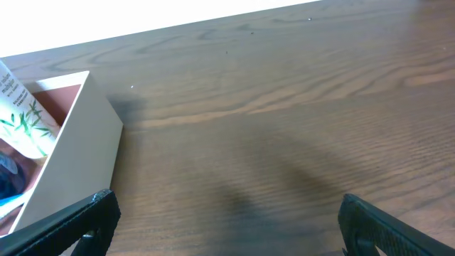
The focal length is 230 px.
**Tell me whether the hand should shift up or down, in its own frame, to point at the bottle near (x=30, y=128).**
Shift down.

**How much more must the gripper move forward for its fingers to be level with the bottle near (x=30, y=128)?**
Estimated 0.152 m.

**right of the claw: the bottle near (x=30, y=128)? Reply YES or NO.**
NO

